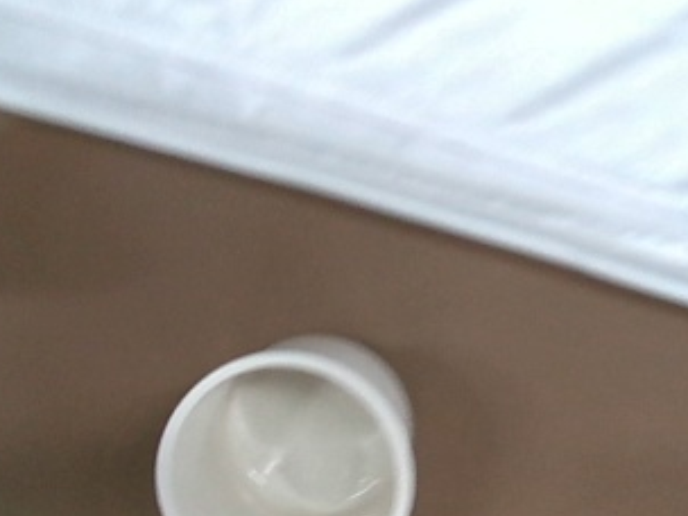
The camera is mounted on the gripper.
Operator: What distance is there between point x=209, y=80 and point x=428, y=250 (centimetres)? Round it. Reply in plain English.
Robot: The straight-line distance between point x=209, y=80 and point x=428, y=250 is 12cm.
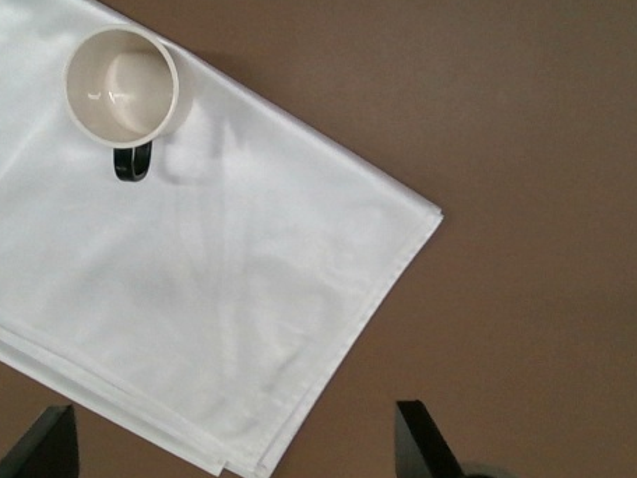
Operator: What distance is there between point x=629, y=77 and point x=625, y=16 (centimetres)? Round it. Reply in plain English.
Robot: The straight-line distance between point x=629, y=77 and point x=625, y=16 is 5cm.
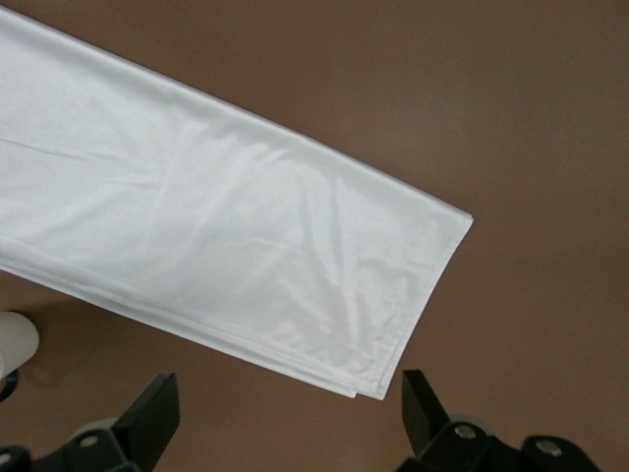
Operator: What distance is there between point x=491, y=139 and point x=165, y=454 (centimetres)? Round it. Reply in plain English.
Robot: The straight-line distance between point x=491, y=139 and point x=165, y=454 is 74cm.
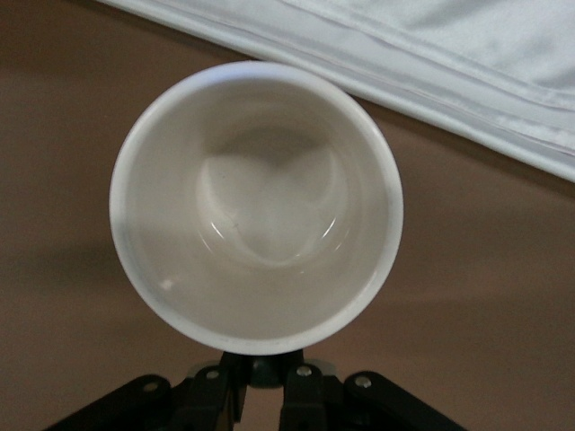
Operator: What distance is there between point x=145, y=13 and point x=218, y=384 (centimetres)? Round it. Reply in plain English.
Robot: The straight-line distance between point x=145, y=13 and point x=218, y=384 is 21cm.
